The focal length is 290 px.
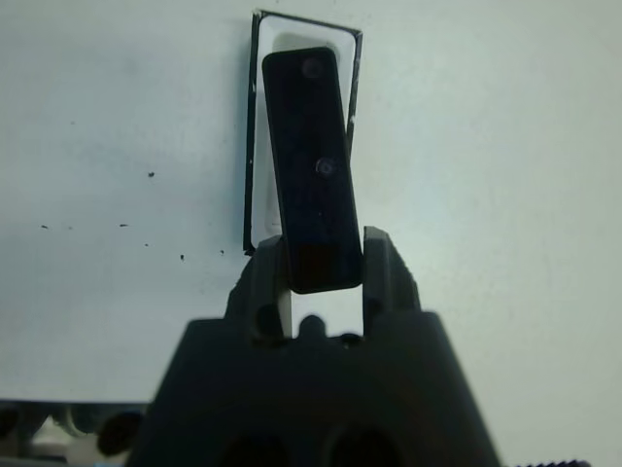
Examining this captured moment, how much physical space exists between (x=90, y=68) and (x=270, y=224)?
11.2 cm

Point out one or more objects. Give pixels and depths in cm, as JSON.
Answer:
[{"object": "box", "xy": [259, 125], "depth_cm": 13.4}]

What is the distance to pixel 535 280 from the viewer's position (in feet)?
0.707

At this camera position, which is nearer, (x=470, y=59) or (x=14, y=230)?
(x=14, y=230)

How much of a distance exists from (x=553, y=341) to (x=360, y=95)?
0.244m

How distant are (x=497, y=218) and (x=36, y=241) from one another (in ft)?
0.883

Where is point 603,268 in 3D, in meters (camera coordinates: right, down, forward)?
(0.230, 0.015, 0.230)

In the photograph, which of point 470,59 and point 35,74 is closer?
point 35,74

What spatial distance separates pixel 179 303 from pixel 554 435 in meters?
0.344

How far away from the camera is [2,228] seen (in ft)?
0.451

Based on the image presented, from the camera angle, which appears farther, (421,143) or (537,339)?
(537,339)

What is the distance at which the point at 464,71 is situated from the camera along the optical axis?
17.0cm

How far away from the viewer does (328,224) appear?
0.108 metres

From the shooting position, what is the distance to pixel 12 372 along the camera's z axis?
151mm

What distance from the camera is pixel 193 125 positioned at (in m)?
0.147

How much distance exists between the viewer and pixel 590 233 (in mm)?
220

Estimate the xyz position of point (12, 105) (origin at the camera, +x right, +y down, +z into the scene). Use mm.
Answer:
(-145, -68, 128)

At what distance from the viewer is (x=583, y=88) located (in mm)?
192
